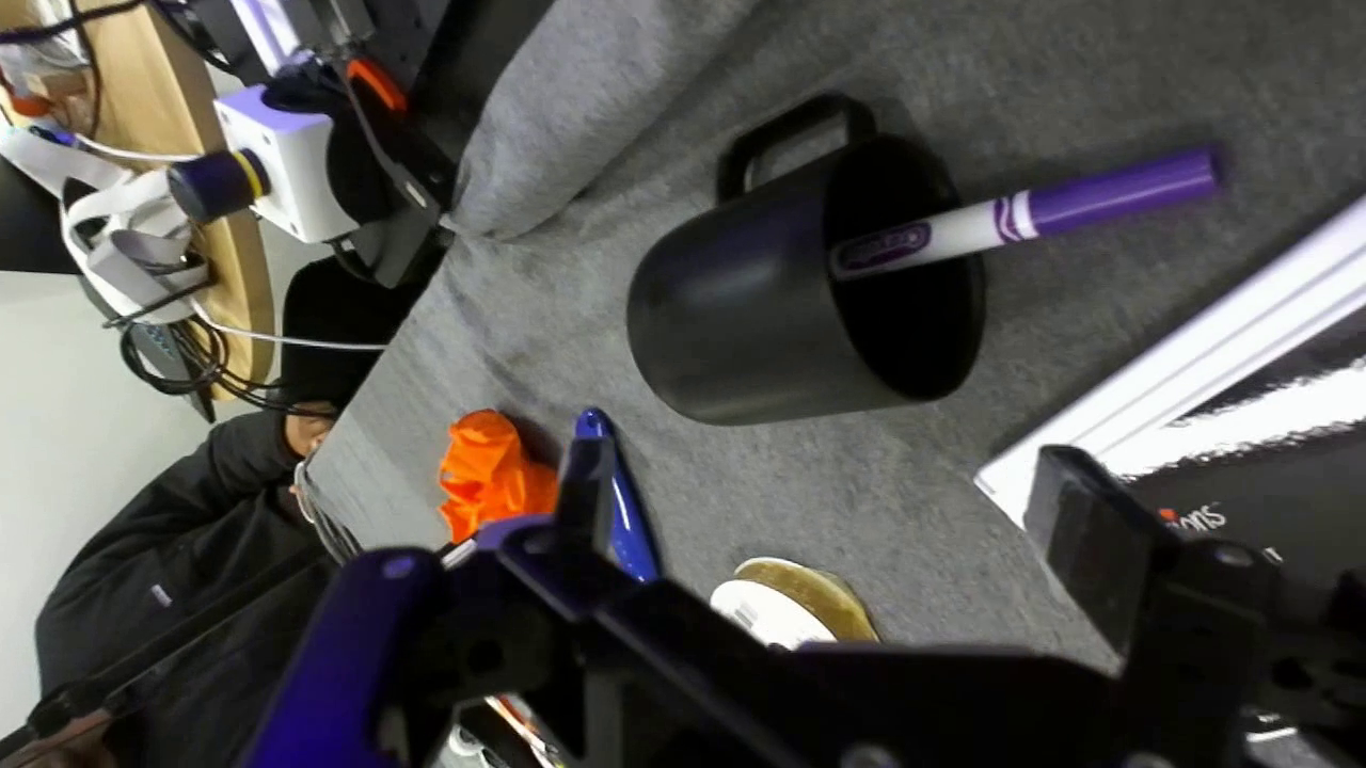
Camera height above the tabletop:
0.252 meters
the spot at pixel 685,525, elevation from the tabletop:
0.000 meters
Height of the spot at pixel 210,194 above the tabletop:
0.094 meters
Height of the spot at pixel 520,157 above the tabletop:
0.034 meters
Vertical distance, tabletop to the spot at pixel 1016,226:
0.020 meters
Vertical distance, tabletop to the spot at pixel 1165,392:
0.016 meters
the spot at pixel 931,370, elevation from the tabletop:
0.043 meters
